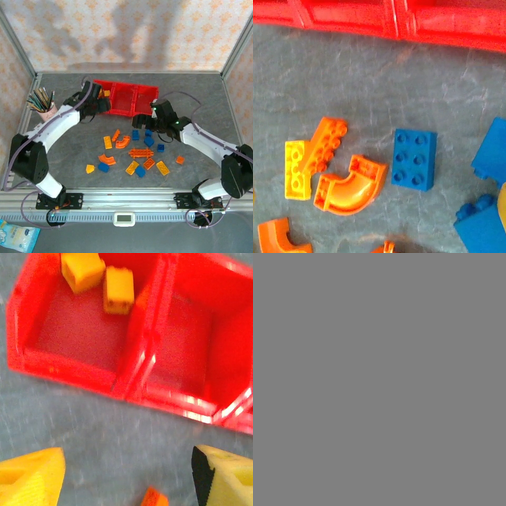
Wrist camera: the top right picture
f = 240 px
[request] From this photo, how wide is the blue bricks located at (x=415, y=158)?
[reply] 3.5 cm.
[request] please estimate depth for the blue bricks located at (x=415, y=158)
[reply] 19.8 cm.
